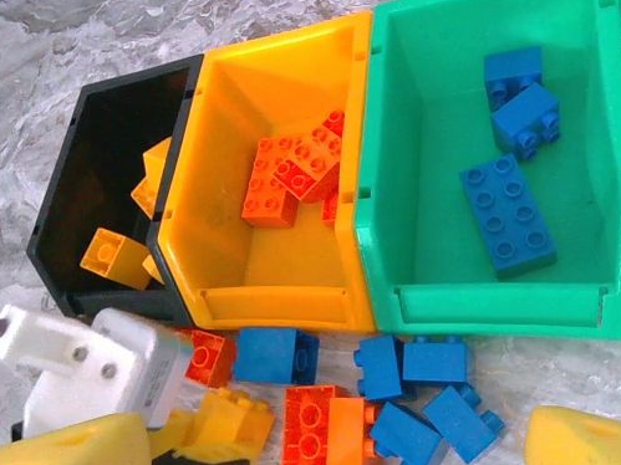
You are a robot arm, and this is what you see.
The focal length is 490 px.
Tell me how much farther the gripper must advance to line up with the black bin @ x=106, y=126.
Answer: 32.3 centimetres ahead.
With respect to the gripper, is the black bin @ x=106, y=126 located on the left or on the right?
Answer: Left for the black bin @ x=106, y=126.
